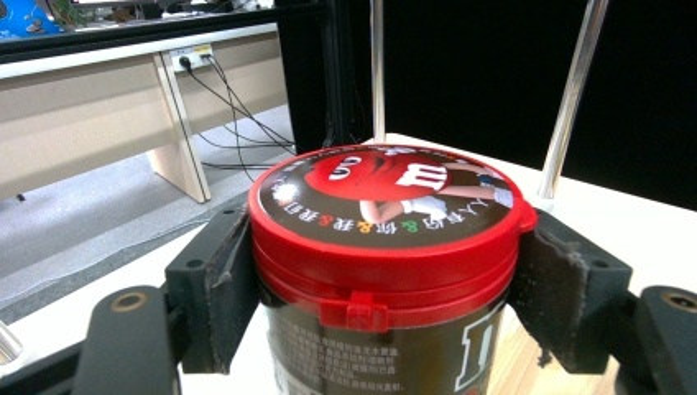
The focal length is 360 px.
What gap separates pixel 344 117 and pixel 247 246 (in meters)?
1.339

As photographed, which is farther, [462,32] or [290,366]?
[462,32]

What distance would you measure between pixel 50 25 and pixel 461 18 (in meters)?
1.193

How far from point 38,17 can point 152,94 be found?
0.347m

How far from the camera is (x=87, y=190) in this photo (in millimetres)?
1748

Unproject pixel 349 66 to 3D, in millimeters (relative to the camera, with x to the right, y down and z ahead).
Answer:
(2, -484, 1317)

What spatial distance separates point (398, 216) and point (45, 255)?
5.625ft

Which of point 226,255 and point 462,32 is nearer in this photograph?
point 226,255

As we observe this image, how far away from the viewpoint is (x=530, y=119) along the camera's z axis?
0.964 m

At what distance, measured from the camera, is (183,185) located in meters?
1.577

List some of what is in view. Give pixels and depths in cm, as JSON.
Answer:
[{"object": "jar", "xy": [387, 239], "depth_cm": 6.7}]

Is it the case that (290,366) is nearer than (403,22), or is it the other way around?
(290,366)

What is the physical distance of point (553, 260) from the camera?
0.075 meters

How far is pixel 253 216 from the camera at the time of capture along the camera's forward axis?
0.077 metres

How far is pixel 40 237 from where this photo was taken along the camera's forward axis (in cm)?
142.4

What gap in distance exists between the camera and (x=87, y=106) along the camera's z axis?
1.163 m

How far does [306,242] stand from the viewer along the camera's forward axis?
6.7 cm

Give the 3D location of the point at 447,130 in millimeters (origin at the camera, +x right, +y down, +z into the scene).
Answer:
(322, -218, 1161)
